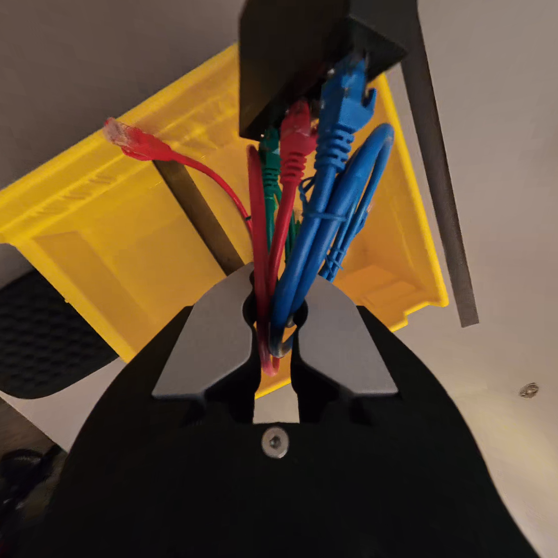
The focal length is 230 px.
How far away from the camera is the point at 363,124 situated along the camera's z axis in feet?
0.23

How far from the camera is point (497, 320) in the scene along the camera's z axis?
318mm

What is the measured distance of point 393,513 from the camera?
41 mm

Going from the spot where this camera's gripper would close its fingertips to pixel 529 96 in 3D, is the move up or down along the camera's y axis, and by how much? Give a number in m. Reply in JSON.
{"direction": "up", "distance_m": 0.175}

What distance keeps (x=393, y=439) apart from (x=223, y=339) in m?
0.05

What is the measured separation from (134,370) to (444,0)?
354mm

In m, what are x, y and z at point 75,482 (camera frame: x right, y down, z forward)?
(-0.041, 0.041, 0.048)

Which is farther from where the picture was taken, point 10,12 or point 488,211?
point 488,211

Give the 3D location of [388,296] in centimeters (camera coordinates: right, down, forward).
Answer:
(10.4, 1.7, 22.1)

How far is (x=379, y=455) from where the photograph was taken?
0.05 meters

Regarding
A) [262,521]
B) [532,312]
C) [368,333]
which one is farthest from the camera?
[532,312]

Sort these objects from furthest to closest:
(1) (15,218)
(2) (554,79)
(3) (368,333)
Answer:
(2) (554,79) > (1) (15,218) > (3) (368,333)

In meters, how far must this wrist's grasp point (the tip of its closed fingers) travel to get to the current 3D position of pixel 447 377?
0.35

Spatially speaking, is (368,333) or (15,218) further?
(15,218)

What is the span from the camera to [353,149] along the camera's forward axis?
17.1cm

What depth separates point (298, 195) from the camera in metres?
0.23

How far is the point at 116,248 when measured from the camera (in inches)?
9.76

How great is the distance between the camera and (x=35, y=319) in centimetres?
24.9

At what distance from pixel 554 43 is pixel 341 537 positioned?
404mm

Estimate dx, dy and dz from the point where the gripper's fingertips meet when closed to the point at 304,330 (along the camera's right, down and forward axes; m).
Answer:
(0.011, 0.025, -0.061)

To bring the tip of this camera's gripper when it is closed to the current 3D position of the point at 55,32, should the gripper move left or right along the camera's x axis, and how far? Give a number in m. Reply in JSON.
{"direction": "left", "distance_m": 0.181}

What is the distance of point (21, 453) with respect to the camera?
3.834 feet

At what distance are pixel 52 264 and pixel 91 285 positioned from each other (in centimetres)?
3.4

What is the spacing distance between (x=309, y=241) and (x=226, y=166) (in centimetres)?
19.0

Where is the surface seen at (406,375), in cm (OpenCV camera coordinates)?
(3.7, 2.8, 6.8)

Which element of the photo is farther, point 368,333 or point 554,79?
point 554,79

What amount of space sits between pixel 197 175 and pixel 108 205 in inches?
3.40
